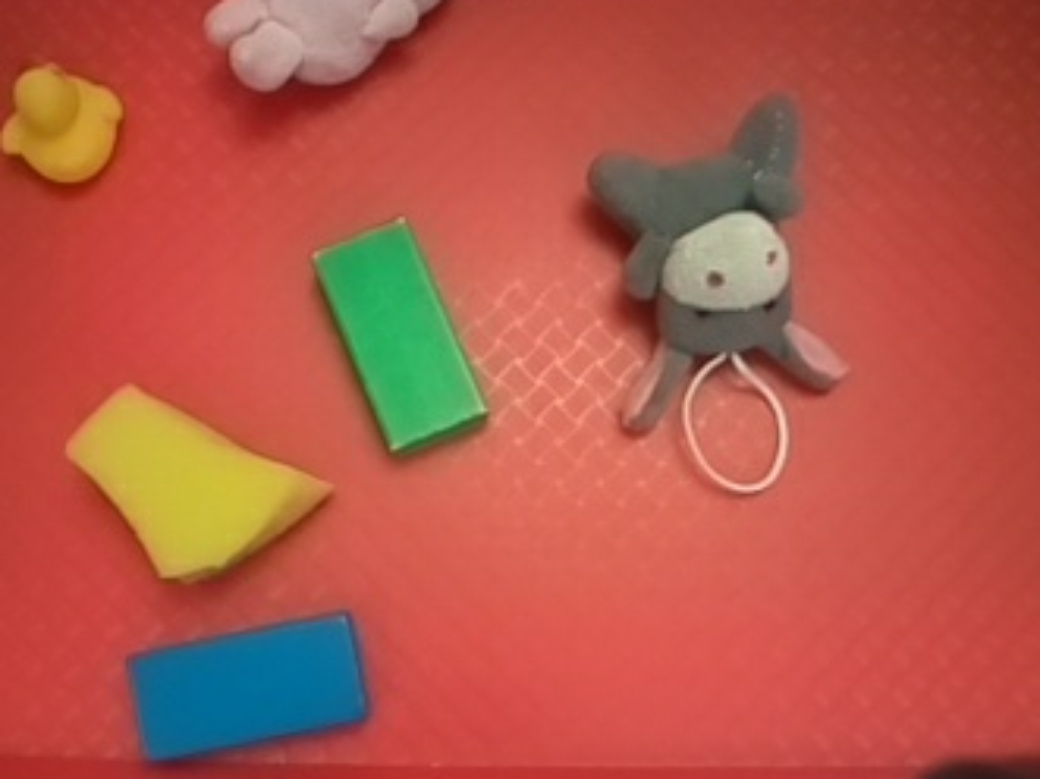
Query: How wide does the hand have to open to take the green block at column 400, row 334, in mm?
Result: 29 mm
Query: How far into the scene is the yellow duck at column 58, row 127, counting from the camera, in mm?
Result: 288 mm
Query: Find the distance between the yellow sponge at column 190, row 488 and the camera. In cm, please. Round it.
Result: 26 cm
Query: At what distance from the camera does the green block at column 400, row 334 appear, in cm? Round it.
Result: 28 cm
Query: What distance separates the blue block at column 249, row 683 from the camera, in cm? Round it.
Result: 27 cm
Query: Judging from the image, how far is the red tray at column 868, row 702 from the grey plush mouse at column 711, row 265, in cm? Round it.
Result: 13 cm
